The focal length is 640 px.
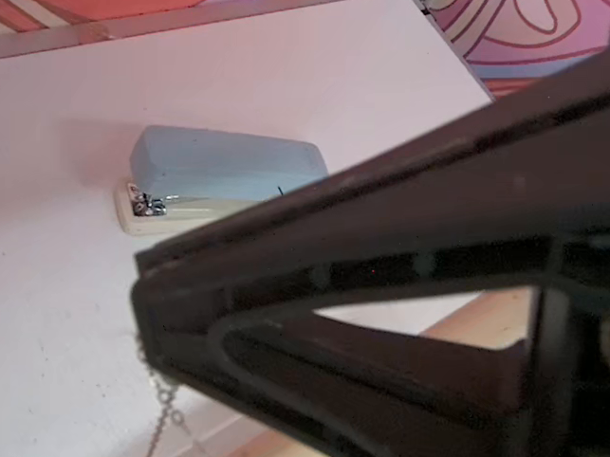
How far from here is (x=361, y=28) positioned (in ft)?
2.141

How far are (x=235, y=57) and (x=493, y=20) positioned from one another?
1.095ft

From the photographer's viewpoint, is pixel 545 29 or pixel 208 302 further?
pixel 545 29

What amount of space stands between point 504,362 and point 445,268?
0.147 ft

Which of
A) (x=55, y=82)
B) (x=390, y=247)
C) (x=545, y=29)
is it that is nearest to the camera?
(x=390, y=247)

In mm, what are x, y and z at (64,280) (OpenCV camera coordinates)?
(-147, 30, 403)

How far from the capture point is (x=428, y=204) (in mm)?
75

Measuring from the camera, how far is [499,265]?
0.070 metres

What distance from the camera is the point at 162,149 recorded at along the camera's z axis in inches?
15.74

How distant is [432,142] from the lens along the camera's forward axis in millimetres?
86

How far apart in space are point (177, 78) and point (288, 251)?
468 mm

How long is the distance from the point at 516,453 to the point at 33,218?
38.3 centimetres

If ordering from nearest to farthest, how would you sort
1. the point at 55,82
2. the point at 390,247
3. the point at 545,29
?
the point at 390,247 → the point at 55,82 → the point at 545,29

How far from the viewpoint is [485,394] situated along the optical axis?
4.02 inches

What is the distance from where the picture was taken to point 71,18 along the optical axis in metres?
0.532

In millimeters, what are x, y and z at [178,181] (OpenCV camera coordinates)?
(-78, -27, 407)

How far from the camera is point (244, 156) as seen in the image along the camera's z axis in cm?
43.1

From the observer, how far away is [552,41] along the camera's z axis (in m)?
0.679

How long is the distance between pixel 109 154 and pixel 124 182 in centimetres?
3.2

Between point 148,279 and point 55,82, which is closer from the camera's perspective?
point 148,279

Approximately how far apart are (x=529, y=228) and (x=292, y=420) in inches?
1.93

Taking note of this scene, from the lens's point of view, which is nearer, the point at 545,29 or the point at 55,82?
the point at 55,82

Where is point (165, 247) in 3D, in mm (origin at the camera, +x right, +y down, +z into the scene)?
(-20, 3, 96)
